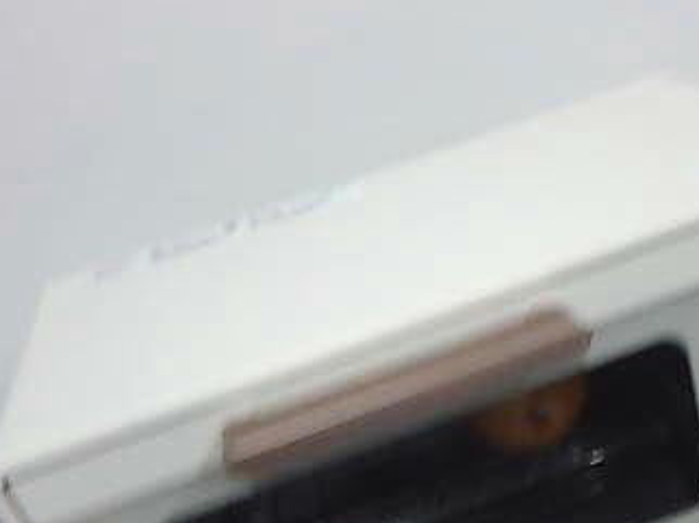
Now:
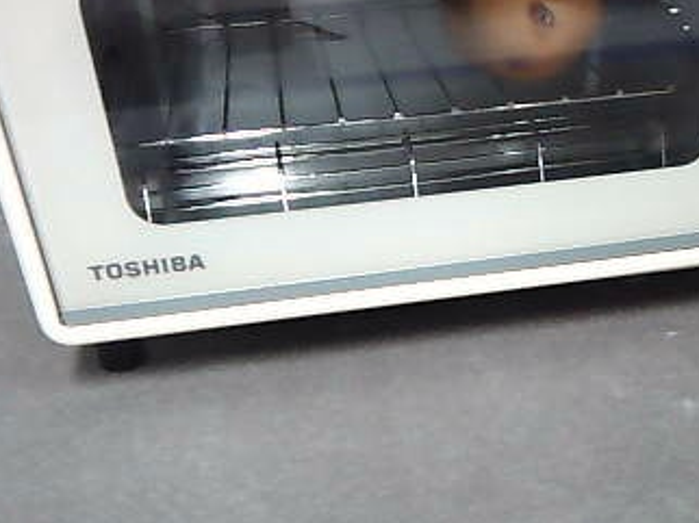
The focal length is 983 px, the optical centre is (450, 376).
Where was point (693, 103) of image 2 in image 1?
[691, 457]
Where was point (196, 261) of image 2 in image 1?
out of view
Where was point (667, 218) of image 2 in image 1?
out of view
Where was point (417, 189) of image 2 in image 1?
out of view
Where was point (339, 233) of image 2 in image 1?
out of view
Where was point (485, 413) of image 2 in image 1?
out of view
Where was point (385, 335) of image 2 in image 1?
out of view
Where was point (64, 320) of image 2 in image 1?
out of view
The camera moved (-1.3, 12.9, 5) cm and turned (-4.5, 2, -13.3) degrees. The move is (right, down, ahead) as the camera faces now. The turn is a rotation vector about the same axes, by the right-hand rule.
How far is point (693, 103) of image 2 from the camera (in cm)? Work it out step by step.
Same point in image 1: (691, 457)
Lens distortion: small
With the camera's turn undone = (691, 457) rotated by (4.5, -2, 13.3) degrees = (638, 429)
Parallax in y = 429 - 103 = 326 px
Pixels from centre = 429 - 376 = 53 px
Depth = (focal length × move down - pixels from centre × move ahead) / parallax = (983 × 12.9 - 53 × 5) / 326 = (12680.7 - 265) / 326 = 12415.7 / 326 = 38.1 cm
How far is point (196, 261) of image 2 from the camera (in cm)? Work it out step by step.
Same point in image 1: out of view, so can't triangulate
Estimated depth ≈ 37.5 cm
